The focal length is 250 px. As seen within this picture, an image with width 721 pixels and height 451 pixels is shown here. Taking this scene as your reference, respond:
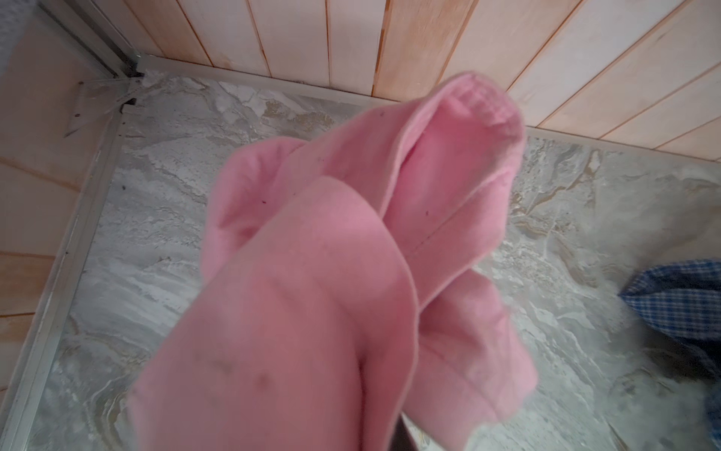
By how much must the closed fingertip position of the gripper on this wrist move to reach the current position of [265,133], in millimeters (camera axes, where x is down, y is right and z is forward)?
(-145, -90, 165)

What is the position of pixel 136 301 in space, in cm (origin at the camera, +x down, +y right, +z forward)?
(5.9, -19.4, 22.5)

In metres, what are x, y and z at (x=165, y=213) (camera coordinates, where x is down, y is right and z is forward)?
(-0.016, -0.179, 0.240)

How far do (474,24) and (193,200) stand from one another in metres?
0.28

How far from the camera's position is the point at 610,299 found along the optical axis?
0.25m

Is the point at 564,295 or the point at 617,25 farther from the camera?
the point at 564,295

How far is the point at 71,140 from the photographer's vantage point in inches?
10.08

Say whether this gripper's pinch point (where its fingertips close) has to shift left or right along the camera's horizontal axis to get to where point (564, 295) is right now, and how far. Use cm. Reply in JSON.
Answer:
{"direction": "right", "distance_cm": 20.8}

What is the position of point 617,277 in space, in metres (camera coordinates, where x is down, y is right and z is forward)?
(0.044, 0.267, 0.254)

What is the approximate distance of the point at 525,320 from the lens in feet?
0.79

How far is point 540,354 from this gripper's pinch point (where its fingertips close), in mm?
235

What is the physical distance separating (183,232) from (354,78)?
22.4cm

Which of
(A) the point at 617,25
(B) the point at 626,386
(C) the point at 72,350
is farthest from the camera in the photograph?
(B) the point at 626,386

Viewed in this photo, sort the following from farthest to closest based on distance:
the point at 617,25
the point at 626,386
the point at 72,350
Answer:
the point at 626,386 > the point at 72,350 > the point at 617,25

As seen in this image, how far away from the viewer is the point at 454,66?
0.24 metres

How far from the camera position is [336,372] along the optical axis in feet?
0.19

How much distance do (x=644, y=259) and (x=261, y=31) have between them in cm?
43.6

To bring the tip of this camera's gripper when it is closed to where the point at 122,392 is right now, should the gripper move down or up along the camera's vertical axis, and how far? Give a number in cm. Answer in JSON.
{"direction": "down", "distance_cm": 7.6}

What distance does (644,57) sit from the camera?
207mm

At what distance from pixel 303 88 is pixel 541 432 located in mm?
388

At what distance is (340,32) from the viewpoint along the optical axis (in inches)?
8.80

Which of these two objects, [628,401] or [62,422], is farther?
[628,401]

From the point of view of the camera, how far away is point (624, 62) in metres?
0.21

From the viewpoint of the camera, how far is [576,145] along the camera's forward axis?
0.912 feet

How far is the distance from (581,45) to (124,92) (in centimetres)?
42.7

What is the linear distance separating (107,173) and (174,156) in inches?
2.50

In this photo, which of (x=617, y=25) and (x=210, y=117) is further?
(x=210, y=117)
